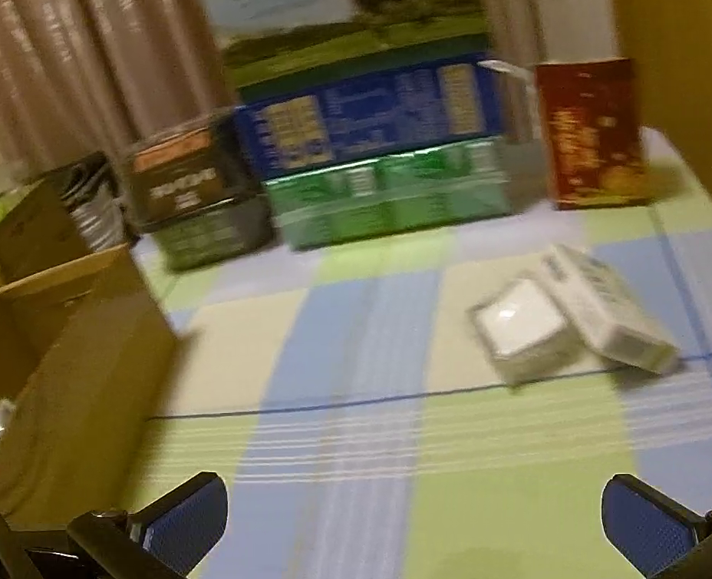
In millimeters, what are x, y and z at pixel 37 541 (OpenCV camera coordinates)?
(-53, 39, 76)

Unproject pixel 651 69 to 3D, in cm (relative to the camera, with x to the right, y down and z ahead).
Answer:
(39.1, -31.1, 66.9)

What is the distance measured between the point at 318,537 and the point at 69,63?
1746 mm

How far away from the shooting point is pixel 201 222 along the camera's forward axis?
0.690m

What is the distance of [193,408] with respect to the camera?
51.4 centimetres

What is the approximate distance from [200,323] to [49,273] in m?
0.182

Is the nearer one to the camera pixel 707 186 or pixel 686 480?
pixel 686 480

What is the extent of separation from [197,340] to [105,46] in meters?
1.400

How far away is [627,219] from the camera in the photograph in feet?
1.788

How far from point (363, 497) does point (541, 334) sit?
0.174m

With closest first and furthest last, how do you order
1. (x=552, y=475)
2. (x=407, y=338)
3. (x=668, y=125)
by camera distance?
1. (x=552, y=475)
2. (x=407, y=338)
3. (x=668, y=125)

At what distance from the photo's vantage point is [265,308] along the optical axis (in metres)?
0.612

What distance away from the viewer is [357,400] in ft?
1.497

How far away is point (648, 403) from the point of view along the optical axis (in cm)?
35.9

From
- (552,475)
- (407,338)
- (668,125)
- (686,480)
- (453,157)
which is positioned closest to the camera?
(686,480)

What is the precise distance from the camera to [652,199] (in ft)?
1.843

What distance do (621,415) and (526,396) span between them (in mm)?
73

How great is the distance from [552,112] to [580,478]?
35.6 cm

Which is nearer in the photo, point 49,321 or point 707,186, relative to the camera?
point 49,321

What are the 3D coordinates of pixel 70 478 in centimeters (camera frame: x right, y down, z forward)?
(-22.3, 13.8, 38.7)

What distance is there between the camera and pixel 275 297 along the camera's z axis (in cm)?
62.4

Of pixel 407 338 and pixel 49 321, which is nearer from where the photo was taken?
pixel 407 338

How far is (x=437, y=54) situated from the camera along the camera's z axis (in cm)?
52.7
